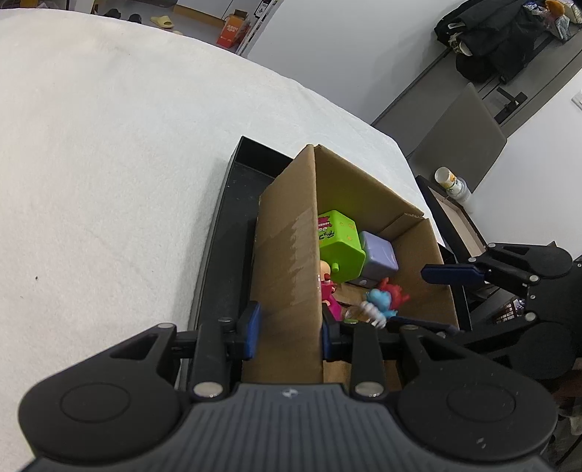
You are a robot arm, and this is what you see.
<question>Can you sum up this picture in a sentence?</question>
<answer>A black robotic gripper is positioned at an open cardboard box holding several colourful objects, next to a white surface.</answer>
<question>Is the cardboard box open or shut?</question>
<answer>Open</answer>
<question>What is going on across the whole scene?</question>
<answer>An open brown cardboard box with colourful items inside sits in the middle, with a black gripper in the foreground and another black robotic arm reaching in from the right. A broad white surface fills the left side. Dark items and a small white cylindrical object can be seen in the background on the right.</answer>
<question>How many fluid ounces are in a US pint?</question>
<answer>There are 16 US fluid ounces in a US pint.</answer>
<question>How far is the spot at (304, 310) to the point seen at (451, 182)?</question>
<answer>around 0.895 m</answer>
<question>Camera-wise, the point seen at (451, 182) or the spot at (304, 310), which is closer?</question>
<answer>the spot at (304, 310)</answer>
